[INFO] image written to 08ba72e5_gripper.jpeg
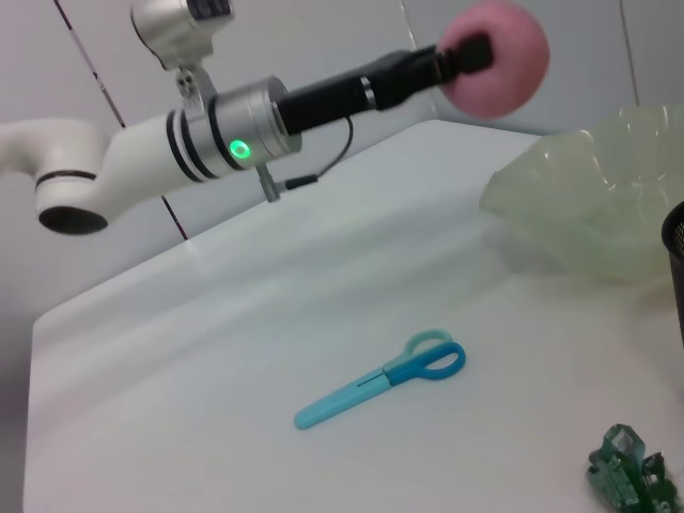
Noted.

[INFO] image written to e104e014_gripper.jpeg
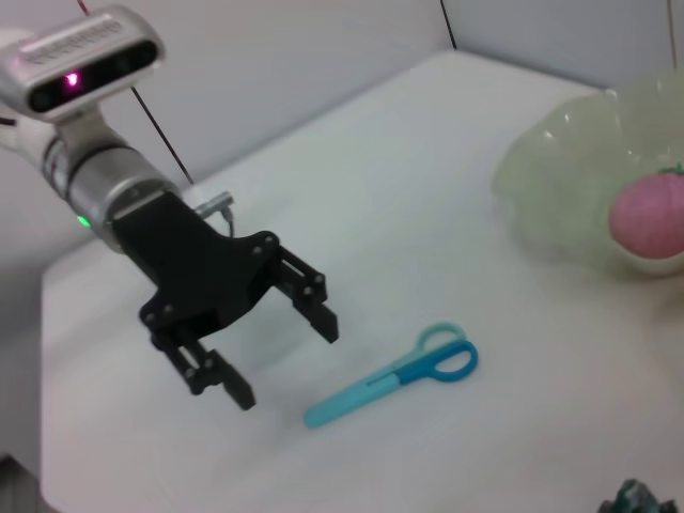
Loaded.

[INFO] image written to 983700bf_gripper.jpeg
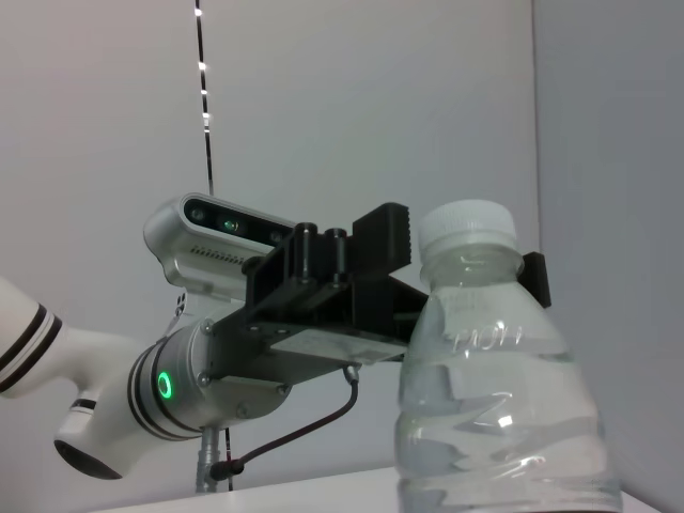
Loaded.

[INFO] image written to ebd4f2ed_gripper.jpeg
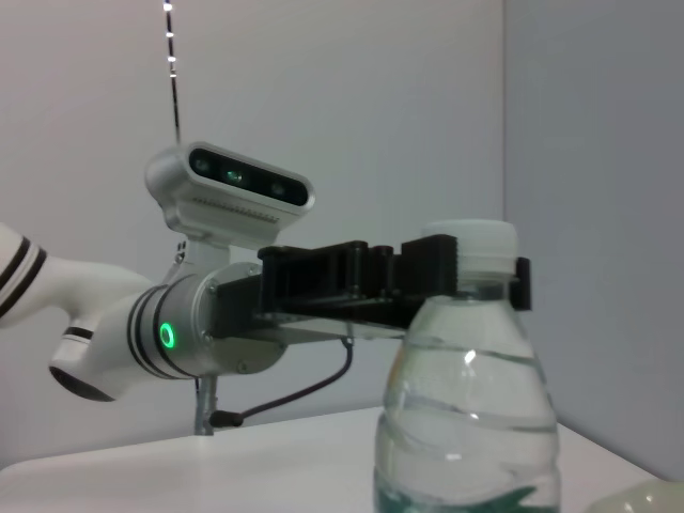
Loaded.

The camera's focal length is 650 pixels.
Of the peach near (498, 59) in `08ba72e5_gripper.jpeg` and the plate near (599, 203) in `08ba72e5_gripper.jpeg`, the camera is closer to the peach.
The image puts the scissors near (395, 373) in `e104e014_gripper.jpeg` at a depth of 433 mm.
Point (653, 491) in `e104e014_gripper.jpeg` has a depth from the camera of 318 mm.
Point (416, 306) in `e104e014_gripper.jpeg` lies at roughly 487 mm from the camera.
